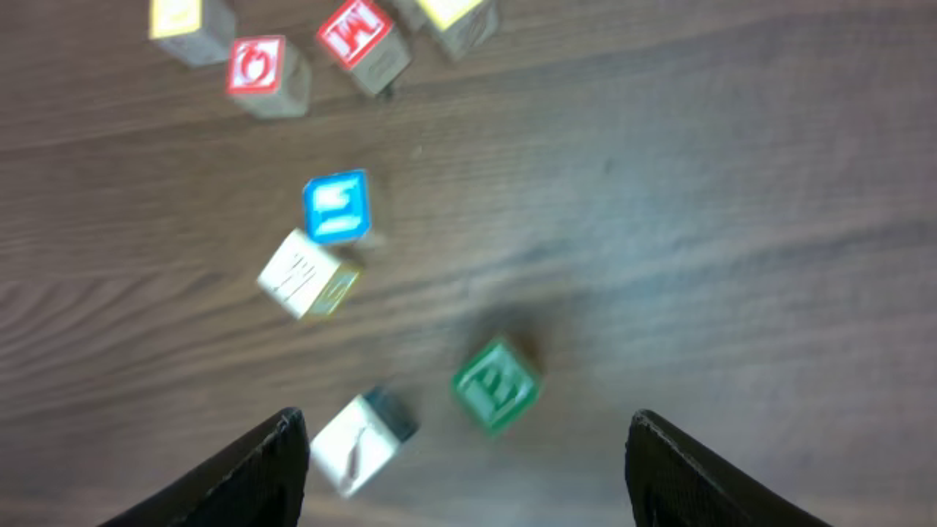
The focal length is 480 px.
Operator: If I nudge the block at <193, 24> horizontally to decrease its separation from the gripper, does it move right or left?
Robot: right
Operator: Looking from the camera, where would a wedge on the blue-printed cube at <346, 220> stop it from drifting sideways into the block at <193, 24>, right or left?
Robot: left
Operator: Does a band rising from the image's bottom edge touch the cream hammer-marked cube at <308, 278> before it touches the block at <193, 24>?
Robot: yes
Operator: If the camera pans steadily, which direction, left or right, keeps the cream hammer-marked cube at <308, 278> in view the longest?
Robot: left
